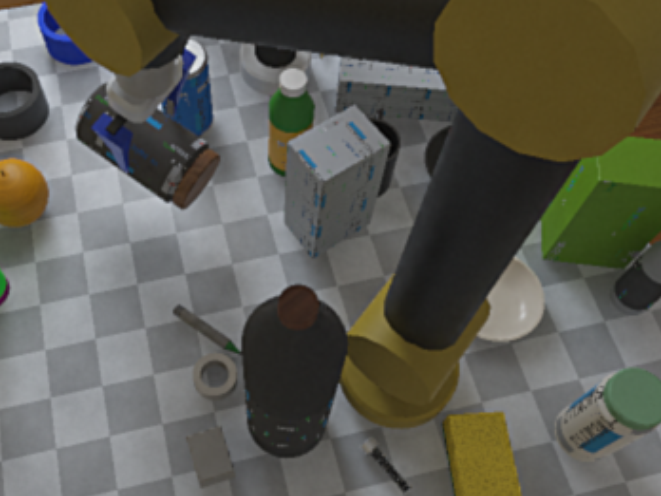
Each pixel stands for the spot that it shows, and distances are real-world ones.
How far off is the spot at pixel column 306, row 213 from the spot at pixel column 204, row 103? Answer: About 8.4 in
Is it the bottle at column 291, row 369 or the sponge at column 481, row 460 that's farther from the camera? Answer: The sponge
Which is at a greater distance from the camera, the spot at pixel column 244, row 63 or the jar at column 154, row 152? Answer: The spot at pixel column 244, row 63
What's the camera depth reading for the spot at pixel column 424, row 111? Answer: About 39.5 in
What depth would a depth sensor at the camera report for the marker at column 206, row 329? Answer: About 33.0 in
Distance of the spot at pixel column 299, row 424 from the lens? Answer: About 26.4 in
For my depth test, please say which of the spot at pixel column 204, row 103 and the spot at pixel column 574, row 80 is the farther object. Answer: The spot at pixel column 204, row 103
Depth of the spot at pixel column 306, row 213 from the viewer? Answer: About 33.2 in
